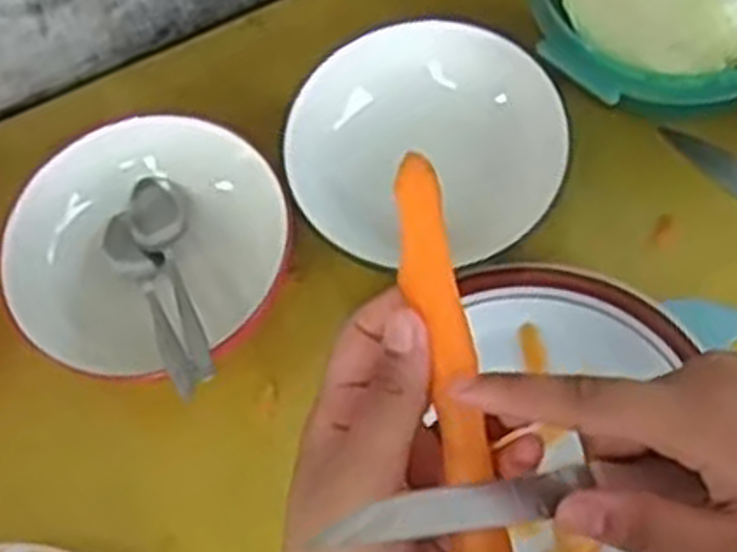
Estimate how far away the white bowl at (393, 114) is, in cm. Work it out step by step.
Edge pixels: (281, 145), (570, 145)
Real span: about 17.9 cm
Apparent span = 570 - 281 = 289 px
Focal length: about 1180 px
Depth = focal length * real span / apparent span = 1180 * 17.9 / 289 = 73.1 cm
